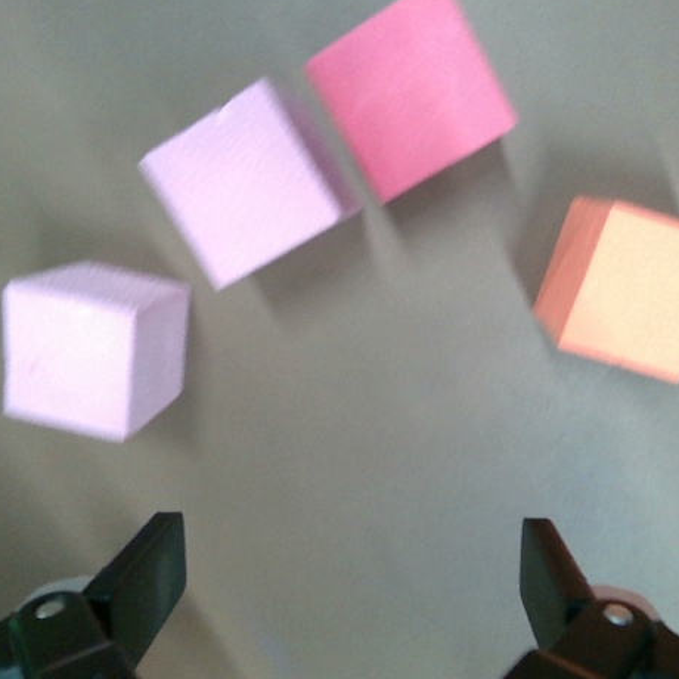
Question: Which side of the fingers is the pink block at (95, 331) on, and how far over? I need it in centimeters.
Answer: 12.1 to the left

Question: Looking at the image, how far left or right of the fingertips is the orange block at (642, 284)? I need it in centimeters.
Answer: 11.0 to the right

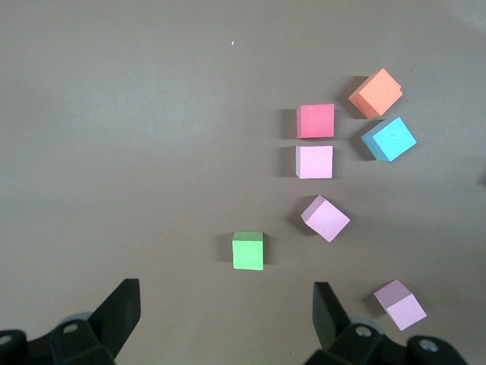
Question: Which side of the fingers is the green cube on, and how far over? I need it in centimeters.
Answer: 1.3 to the right

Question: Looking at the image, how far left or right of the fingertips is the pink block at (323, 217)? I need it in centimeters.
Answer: 15.9 to the right

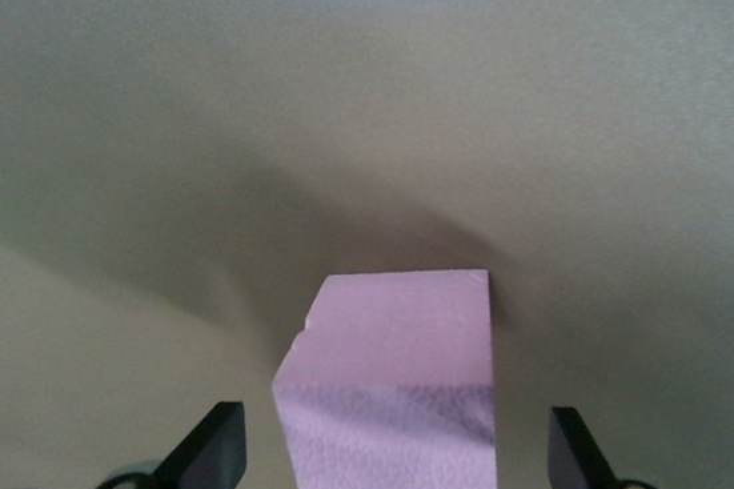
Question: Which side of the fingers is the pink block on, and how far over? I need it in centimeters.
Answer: 0.2 to the left

